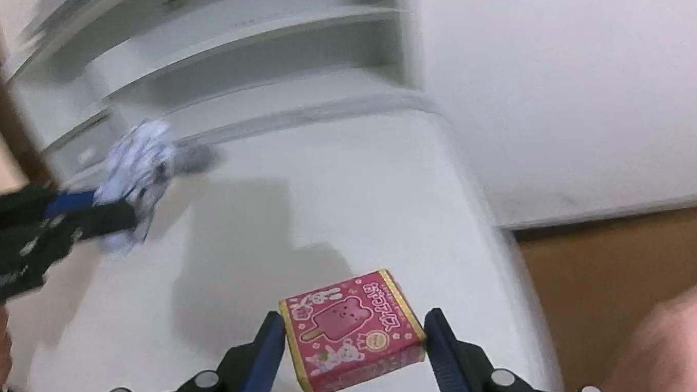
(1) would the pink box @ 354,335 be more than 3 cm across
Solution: Yep.
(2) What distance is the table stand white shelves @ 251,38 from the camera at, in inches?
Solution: 13.7 in.
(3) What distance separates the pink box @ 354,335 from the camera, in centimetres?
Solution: 11.6 cm.
